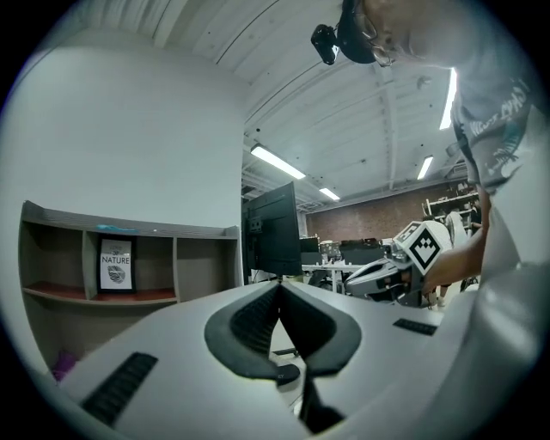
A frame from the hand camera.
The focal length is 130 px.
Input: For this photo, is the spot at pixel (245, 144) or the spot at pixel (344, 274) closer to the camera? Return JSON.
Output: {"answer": "spot at pixel (245, 144)"}
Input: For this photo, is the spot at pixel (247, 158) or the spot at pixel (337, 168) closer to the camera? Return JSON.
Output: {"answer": "spot at pixel (247, 158)"}
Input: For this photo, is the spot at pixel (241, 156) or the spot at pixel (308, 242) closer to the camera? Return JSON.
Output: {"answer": "spot at pixel (241, 156)"}
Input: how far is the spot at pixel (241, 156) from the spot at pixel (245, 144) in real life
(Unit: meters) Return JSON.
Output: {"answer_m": 1.29}
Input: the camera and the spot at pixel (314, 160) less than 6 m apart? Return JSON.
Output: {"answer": true}
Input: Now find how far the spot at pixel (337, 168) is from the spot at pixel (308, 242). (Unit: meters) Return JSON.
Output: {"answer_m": 1.93}
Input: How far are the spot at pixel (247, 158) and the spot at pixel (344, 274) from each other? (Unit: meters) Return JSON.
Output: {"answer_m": 2.93}
